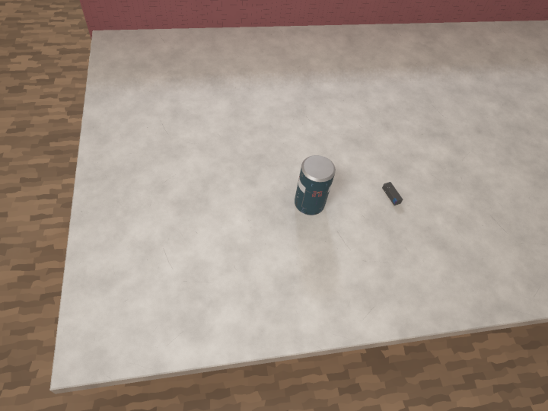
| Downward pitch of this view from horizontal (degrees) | 55° |
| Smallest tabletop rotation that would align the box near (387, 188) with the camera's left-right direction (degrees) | 67° |
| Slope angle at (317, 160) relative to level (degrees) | 0° |
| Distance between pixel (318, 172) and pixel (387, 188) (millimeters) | 209 millimetres |
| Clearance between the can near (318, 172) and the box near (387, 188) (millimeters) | 140 millimetres |
